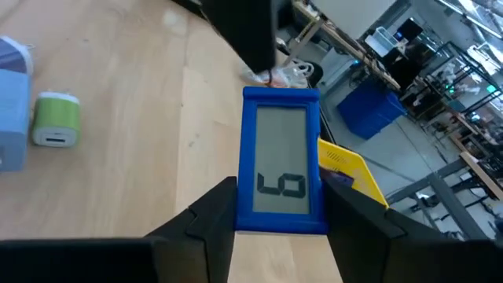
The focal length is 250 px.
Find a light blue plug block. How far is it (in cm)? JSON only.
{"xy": [14, 81], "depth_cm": 18.0}
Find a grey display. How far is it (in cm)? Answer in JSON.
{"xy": [281, 180], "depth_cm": 9.9}
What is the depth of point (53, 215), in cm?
18.3
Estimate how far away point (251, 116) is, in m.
0.111
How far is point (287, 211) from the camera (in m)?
0.096
